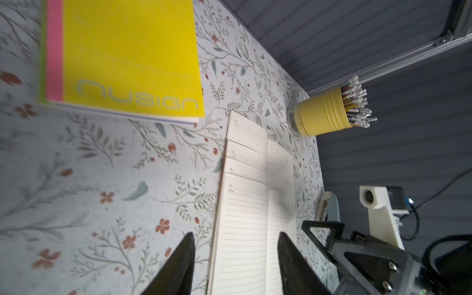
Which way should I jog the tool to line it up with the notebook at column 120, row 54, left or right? Left.
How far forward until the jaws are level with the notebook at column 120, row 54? Around 5.4 in.
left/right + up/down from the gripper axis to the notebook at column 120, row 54 Left: 4.9 in, up: 3.6 in.
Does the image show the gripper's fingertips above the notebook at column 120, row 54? No.
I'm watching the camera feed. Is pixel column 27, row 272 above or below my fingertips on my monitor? Below.
